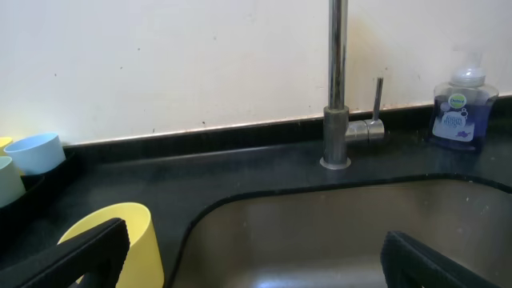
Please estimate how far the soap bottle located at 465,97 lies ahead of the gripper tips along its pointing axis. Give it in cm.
30.9 cm

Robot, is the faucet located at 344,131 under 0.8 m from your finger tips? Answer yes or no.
yes

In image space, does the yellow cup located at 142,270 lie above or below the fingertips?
below

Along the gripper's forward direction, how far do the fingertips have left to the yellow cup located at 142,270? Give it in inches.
2.9 in

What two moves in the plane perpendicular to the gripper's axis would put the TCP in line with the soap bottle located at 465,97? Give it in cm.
right by 30.5 cm / down by 4.1 cm

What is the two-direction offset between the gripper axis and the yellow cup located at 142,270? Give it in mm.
left by 98 mm / down by 123 mm

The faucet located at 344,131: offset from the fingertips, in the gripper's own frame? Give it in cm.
right by 12.3 cm / down by 8.2 cm / forward by 27.2 cm

